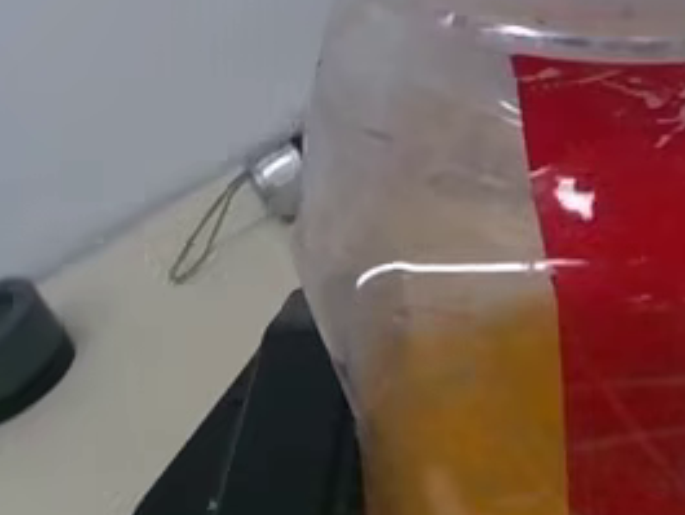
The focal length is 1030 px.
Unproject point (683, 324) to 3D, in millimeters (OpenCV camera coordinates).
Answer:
(20, 4, 57)

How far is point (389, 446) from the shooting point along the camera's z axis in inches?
2.58

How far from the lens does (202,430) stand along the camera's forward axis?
69 millimetres

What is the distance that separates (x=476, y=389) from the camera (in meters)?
0.06

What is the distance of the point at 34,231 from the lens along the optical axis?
50.5cm

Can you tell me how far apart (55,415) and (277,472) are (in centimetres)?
36.6

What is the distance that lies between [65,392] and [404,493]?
0.38 metres

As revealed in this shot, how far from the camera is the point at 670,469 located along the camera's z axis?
2.35 inches

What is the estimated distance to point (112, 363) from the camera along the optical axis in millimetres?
424

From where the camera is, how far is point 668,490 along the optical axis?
0.06m

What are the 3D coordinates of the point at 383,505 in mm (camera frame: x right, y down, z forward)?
(3, 16, 68)

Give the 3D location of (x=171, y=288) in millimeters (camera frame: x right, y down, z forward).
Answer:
(-72, 13, 454)

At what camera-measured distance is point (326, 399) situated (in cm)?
6.8

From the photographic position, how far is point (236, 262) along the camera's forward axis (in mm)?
448
